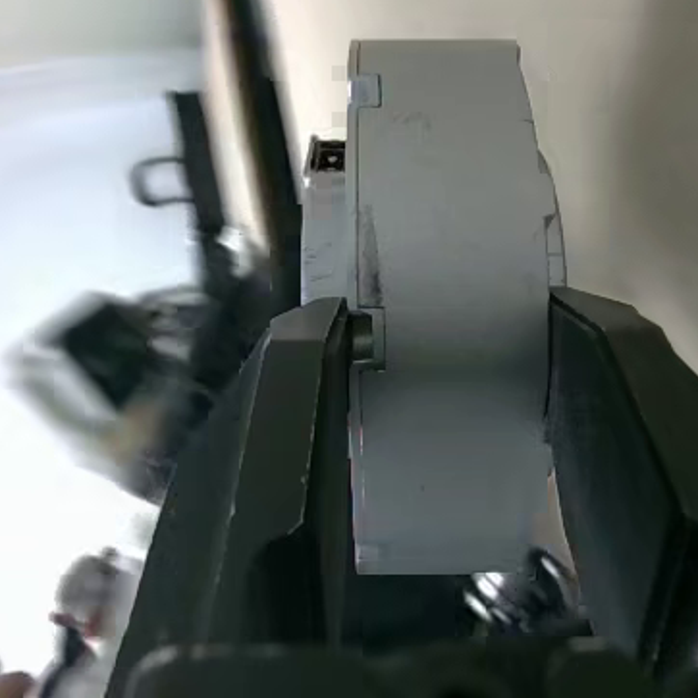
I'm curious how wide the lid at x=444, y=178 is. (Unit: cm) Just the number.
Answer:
2.4
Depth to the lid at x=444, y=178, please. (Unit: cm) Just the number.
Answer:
9.8
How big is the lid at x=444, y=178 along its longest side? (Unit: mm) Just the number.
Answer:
79
